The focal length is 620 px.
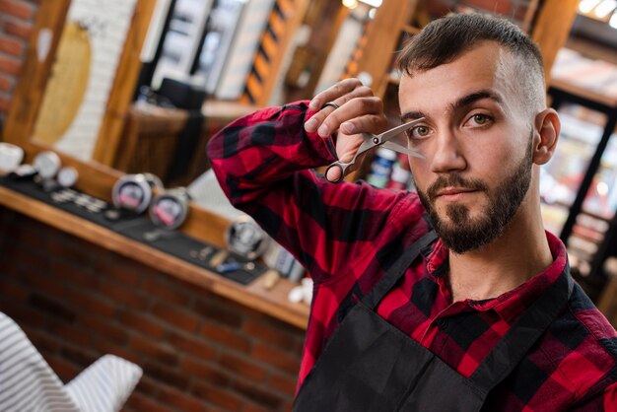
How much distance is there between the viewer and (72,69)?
3.10 m

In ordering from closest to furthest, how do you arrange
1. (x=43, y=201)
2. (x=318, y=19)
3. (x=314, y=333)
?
1. (x=314, y=333)
2. (x=43, y=201)
3. (x=318, y=19)

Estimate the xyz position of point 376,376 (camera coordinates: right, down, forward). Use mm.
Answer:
(139, 350, 1284)

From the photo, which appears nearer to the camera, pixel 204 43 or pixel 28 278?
pixel 28 278

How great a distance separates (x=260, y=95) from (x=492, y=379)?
136 inches

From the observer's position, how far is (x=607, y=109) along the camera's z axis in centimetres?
598

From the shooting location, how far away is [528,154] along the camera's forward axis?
122 cm

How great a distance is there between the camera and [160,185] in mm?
2980

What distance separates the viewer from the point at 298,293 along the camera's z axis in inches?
98.3

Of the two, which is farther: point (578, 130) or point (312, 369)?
point (578, 130)

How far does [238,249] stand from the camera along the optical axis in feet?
9.01

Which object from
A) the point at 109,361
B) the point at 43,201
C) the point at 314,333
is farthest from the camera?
the point at 43,201

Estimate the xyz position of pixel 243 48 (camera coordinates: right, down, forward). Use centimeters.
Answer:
(-51, -125, 495)

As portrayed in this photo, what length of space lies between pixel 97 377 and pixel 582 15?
2.79 metres

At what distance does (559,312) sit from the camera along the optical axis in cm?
115

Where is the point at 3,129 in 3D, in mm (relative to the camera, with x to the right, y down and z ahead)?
(-1459, -365, 2986)

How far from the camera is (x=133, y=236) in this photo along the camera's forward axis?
2.62 m

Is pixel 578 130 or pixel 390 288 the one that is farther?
pixel 578 130

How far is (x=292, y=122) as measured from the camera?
152 cm

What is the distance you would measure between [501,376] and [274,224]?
712 millimetres

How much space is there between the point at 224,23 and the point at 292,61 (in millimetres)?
1426

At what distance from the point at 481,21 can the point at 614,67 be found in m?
5.17

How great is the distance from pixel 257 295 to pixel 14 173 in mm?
1274
